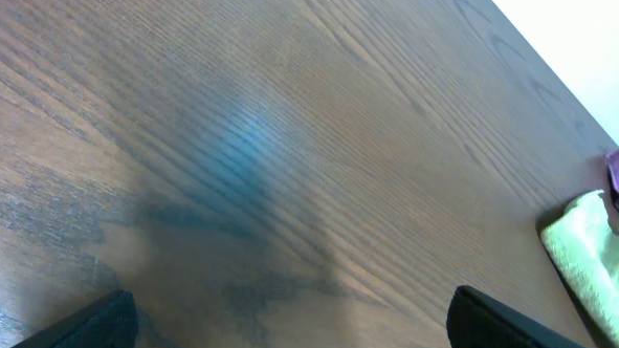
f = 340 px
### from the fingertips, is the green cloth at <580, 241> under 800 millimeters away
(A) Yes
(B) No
(A)

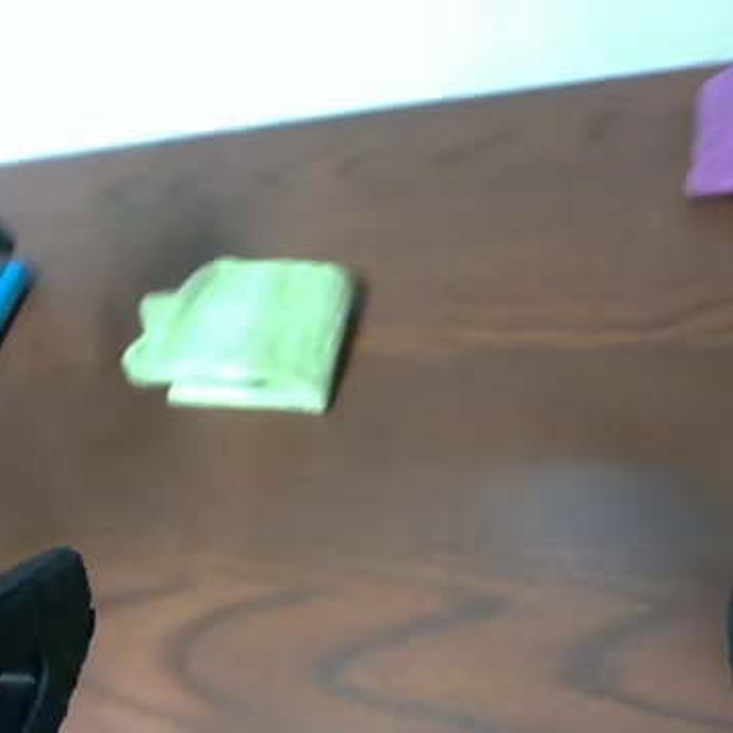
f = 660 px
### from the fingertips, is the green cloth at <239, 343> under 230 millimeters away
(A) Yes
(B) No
(B)

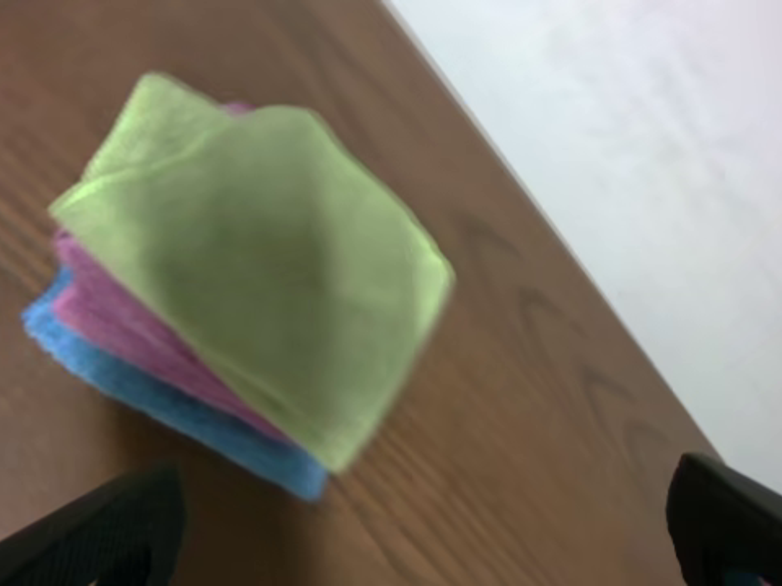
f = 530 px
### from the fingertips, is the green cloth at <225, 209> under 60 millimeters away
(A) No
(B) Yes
(A)

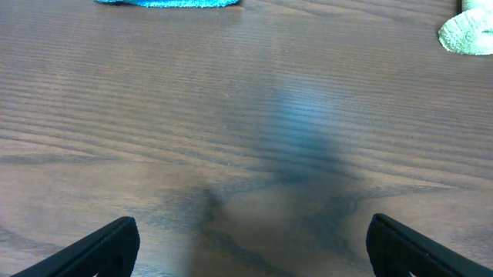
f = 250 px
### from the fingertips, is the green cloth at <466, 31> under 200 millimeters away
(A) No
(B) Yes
(A)

